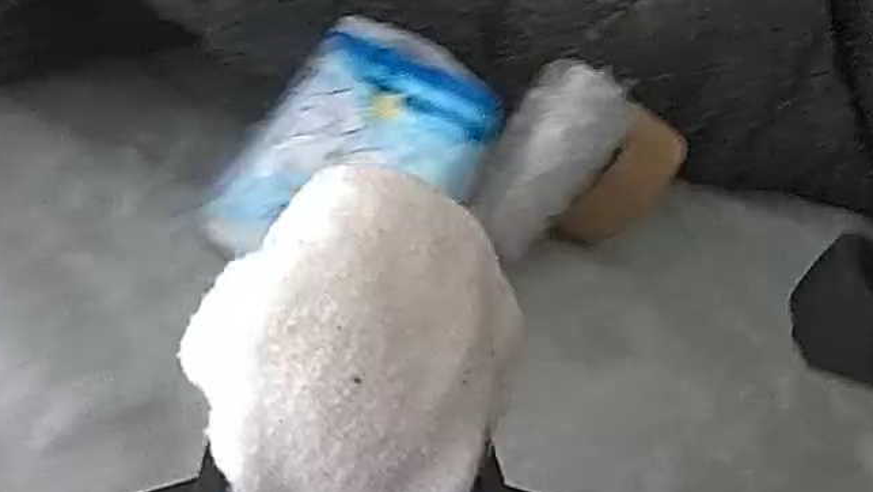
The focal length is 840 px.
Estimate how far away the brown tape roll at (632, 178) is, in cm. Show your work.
True size ≈ 4.8 cm
Opposite edges: (583, 243), (671, 127)
Size in pixels = √((671 - 583)² + (243 - 127)²) = 146 px
Depth = focal length · true size / size in pixels = 840 · 4.8 / 146 = 27.6 cm
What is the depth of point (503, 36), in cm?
25.7
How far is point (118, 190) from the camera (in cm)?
24.3
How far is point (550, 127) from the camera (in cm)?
23.9
